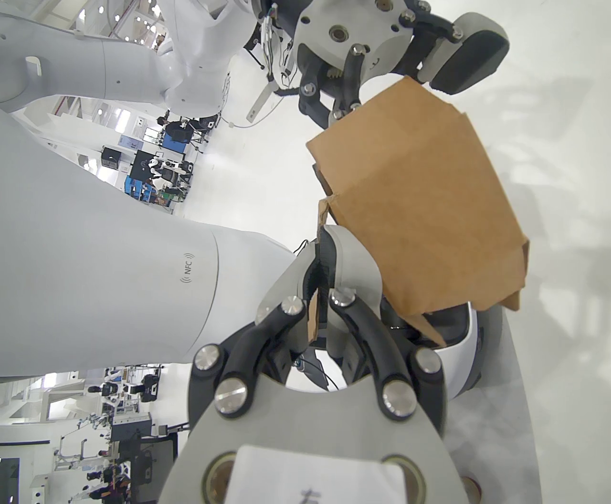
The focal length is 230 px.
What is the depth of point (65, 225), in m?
0.197
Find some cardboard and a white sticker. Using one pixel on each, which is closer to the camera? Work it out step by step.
Cardboard: pixel (408, 175), depth ≈ 11.5 cm
White sticker: pixel (264, 475), depth ≈ 4.4 cm
Comparison: 4.4 < 11.5
Answer: white sticker
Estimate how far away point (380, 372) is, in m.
0.062
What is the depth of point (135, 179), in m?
4.262
